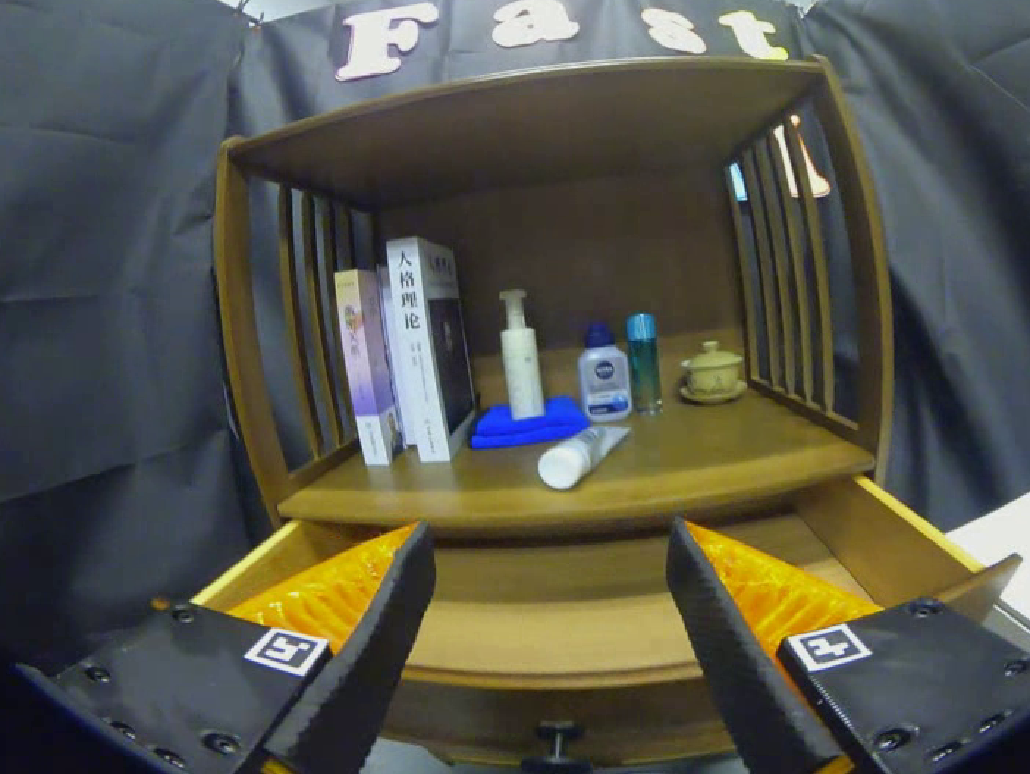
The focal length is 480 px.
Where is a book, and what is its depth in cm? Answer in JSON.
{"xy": [432, 370], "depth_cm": 49.7}
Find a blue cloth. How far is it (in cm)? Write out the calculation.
Location: (562, 422)
Edge pixels: (475, 430), (584, 415)
Span in the image = √((584 - 475)² + (430 - 415)²) = 110 px
Actual span ≈ 12.6 cm
Distance = focal length × actual span / span in the image = 480 × 12.6 / 110 = 55.0 cm
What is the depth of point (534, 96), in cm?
37.0
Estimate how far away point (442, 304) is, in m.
0.555
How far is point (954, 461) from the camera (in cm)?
78.5
